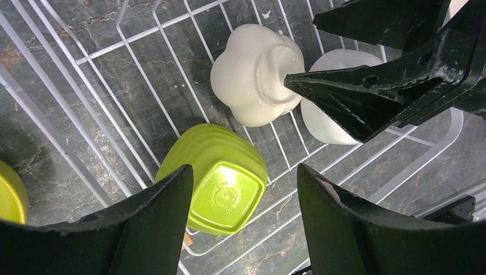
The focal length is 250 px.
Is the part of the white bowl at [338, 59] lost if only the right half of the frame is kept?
No.
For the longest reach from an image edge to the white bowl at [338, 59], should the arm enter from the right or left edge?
Left.
